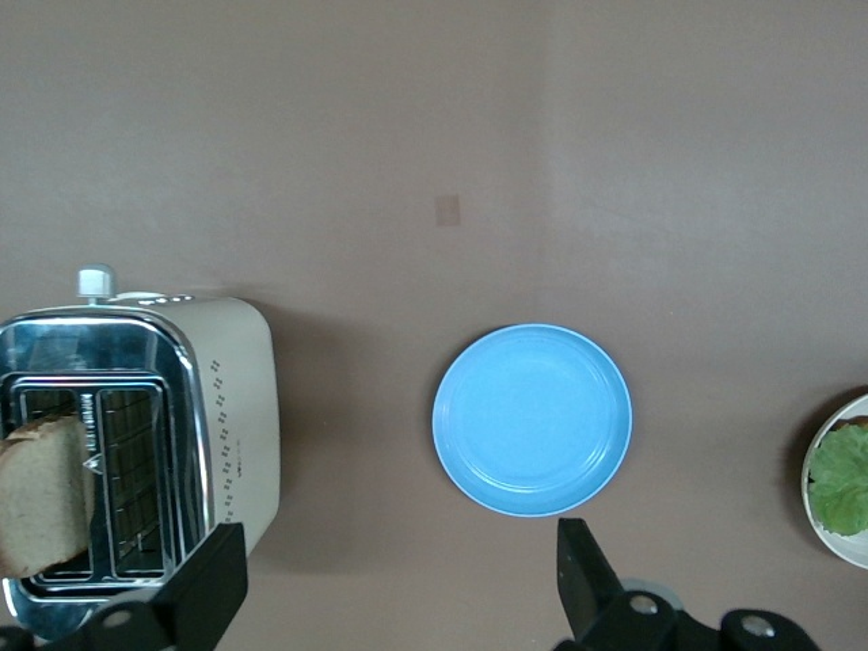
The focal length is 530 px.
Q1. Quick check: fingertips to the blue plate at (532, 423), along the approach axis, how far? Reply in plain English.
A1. The approach-axis offset between the TCP and the blue plate at (532, 423) is 14.7 in.

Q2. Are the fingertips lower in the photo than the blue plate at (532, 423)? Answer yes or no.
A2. Yes.

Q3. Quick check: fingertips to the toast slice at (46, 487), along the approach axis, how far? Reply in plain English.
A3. The approach-axis offset between the TCP and the toast slice at (46, 487) is 7.4 in.

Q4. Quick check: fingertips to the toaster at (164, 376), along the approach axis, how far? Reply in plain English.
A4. The approach-axis offset between the TCP and the toaster at (164, 376) is 7.7 in.

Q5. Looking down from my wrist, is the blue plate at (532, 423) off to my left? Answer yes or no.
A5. No.

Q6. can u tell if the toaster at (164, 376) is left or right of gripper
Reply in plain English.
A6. In the photo, the toaster at (164, 376) is found to the left of the gripper.

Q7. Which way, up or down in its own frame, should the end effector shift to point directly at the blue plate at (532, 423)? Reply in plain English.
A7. For pointing at the blue plate at (532, 423), the required vertical shift in the gripper's frame is down.

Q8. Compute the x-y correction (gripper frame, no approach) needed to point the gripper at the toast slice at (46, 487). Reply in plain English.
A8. Aligning the claw with the toast slice at (46, 487) in gripper coordinates takes 10.2 in to the left and 2.4 in down.

